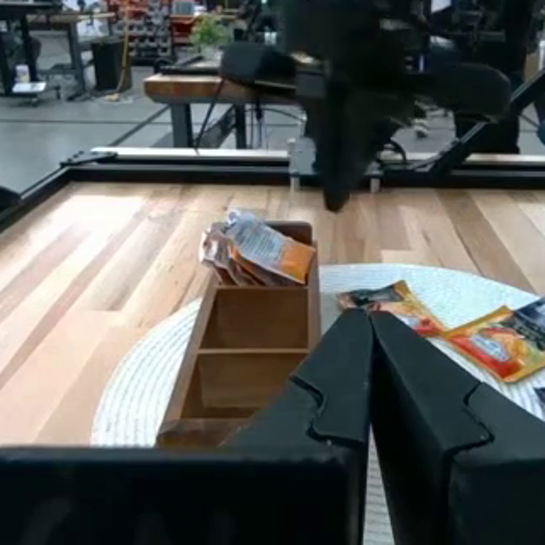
distance from fingertips to the wooden box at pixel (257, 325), in inches? Format: JSON
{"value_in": 11.0}
